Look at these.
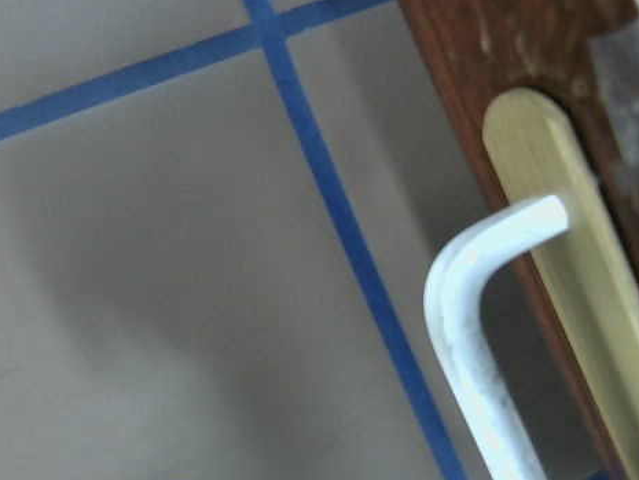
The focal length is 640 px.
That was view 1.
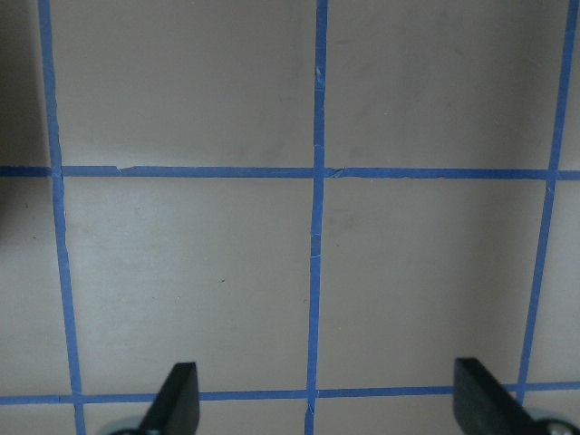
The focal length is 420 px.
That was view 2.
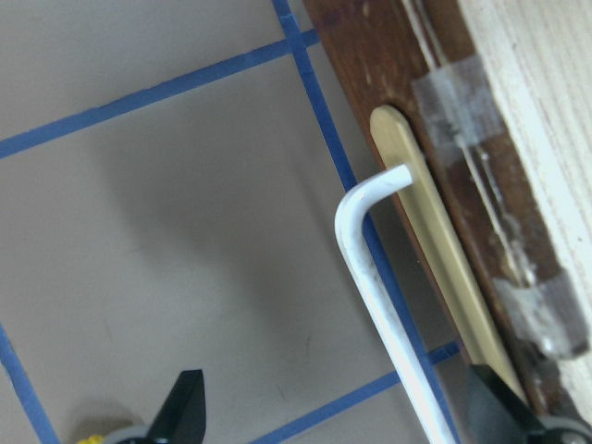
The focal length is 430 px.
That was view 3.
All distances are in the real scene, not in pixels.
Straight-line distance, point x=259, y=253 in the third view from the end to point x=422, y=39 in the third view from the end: 12.0 cm.
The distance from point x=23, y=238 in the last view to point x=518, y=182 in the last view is 26.9 cm.
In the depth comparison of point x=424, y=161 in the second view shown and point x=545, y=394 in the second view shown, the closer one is point x=424, y=161 in the second view shown.
